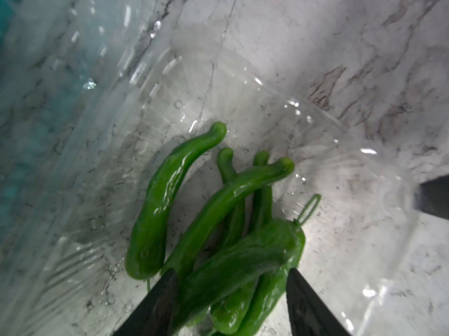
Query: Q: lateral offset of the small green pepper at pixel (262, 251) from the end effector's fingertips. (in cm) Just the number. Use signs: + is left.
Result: -1.8
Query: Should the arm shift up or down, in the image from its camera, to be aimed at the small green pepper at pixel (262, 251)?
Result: up
